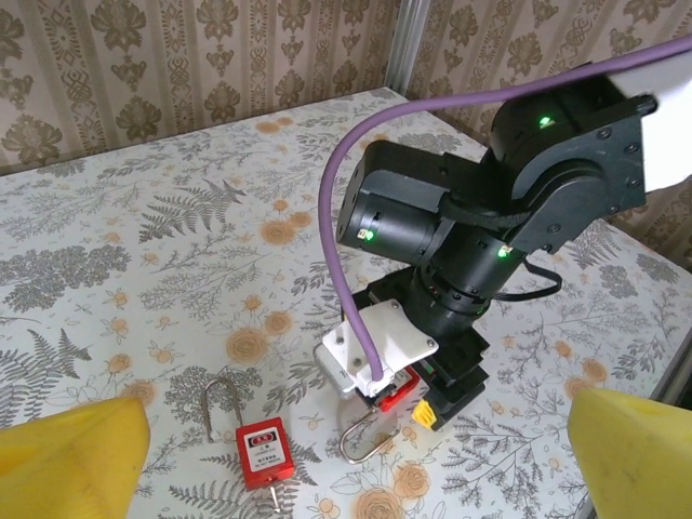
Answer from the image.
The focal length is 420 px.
(1) how far left or right do the fingers have to go to be in line with the silver shackle @ (236,399)
I need it in cm. No need to be exact.
Solution: 11 cm left
(2) How much further along its pointing direction must the tool tip go to reach the level of the silver shackle @ (236,399)? I need it in cm. No need to be exact.
Solution: approx. 22 cm
(3) sideways move needed to align with the tiny dark grey metal key @ (276,498)? I need it in cm. No need to be exact.
Solution: 6 cm left
(4) wrist view, how much up or down to line the jaws with the tiny dark grey metal key @ (276,498)? I need it in cm. No need to be exact.
Solution: 24 cm down
(5) Along the line the hand is pointing, how far ahead of the fingertips does the tiny dark grey metal key @ (276,498) lie? I need it in cm. No need to be exact.
Solution: approx. 15 cm
